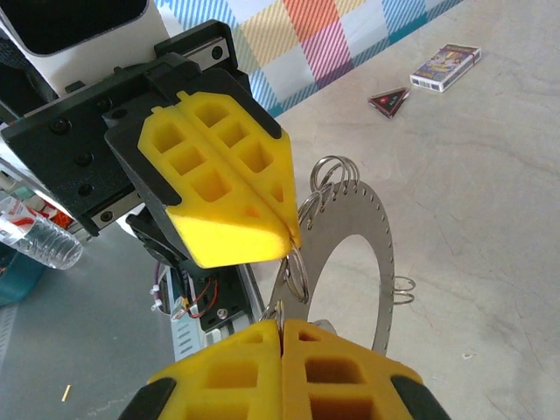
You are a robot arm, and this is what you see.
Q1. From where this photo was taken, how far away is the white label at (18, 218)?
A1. Roughly 0.575 meters

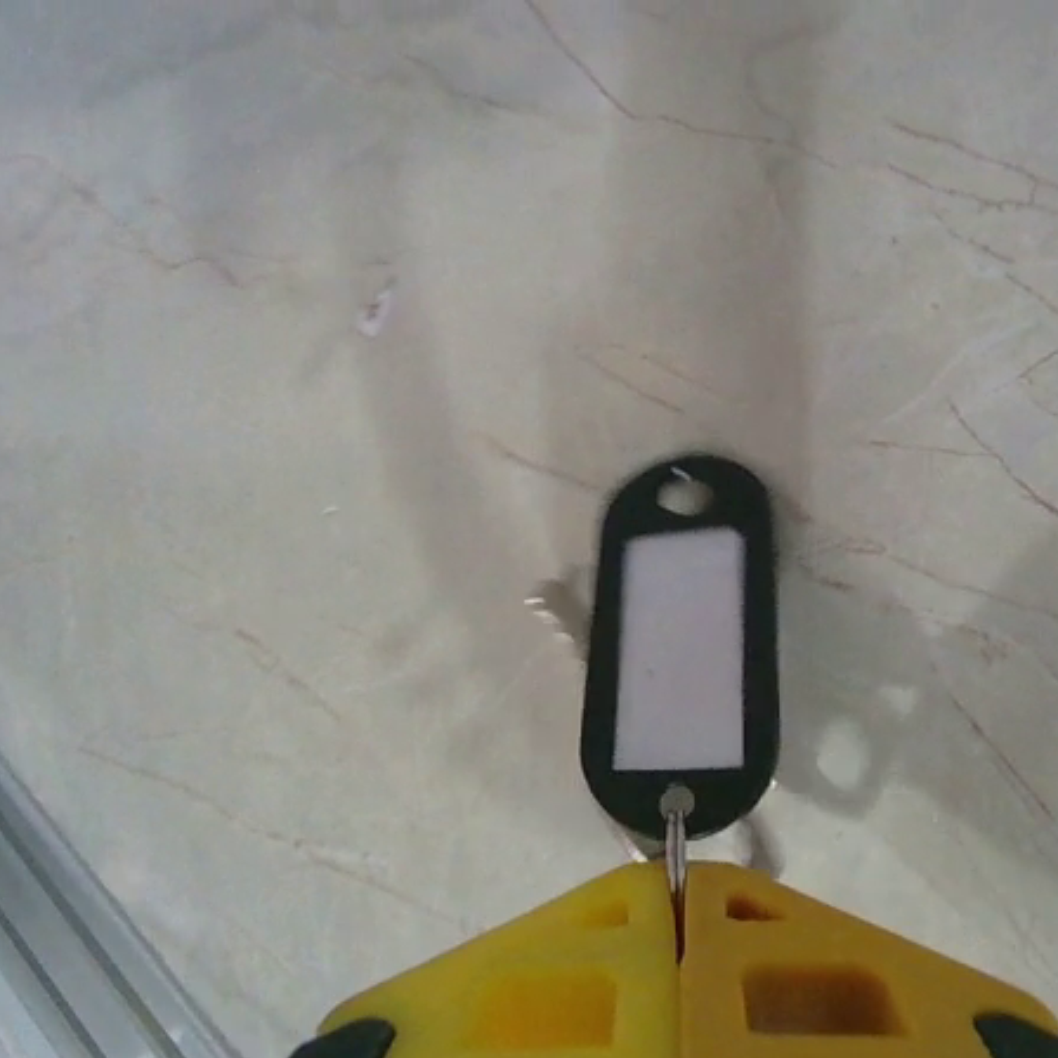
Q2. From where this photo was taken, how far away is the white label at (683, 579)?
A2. Roughly 0.109 meters

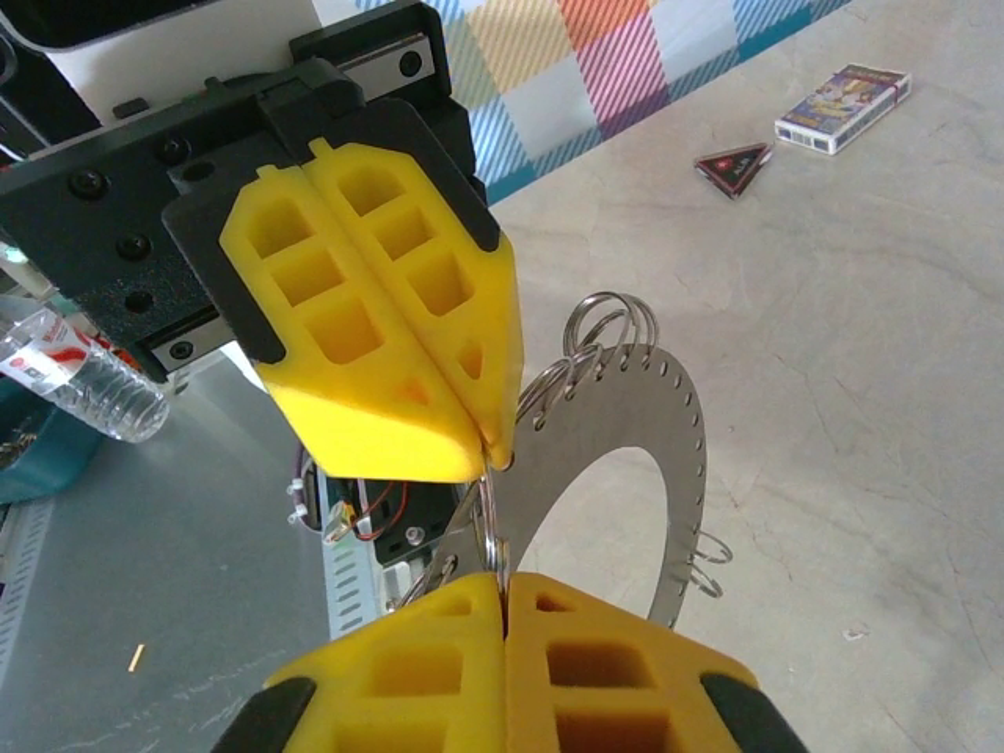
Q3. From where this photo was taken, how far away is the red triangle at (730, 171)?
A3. Roughly 0.537 meters

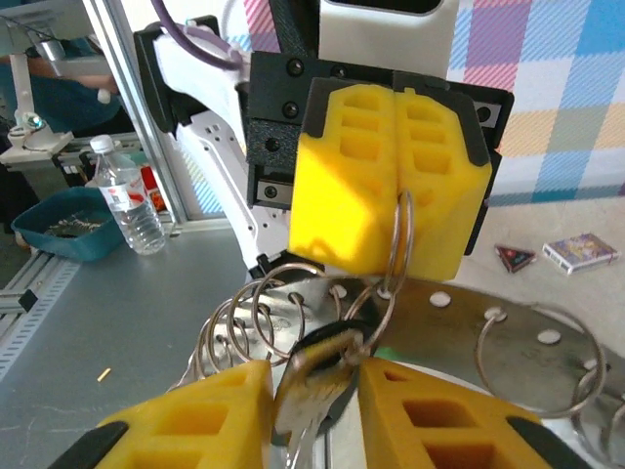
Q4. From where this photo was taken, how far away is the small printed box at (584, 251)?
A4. Roughly 0.594 meters

